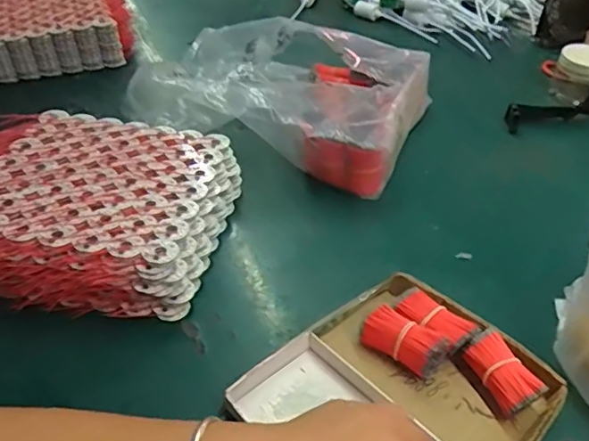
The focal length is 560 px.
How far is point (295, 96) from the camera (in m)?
0.76
